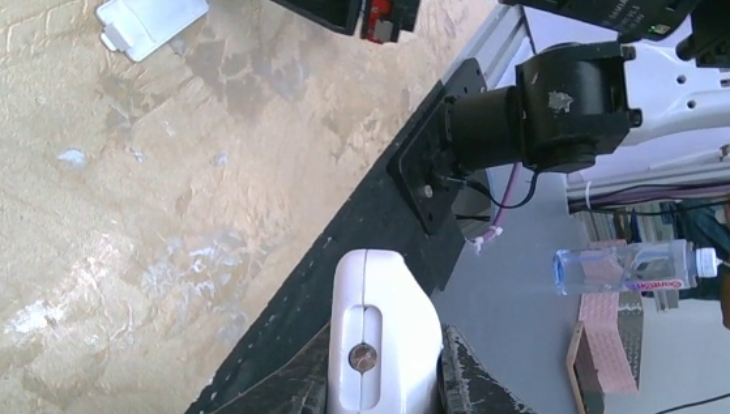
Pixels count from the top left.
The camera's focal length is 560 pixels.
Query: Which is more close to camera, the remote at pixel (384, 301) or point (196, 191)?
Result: remote at pixel (384, 301)
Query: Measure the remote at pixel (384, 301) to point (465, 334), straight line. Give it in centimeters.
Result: 38.3
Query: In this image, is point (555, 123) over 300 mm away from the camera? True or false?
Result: true
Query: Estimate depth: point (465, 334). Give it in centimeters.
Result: 46.7
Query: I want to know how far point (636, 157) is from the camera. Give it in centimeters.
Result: 71.6
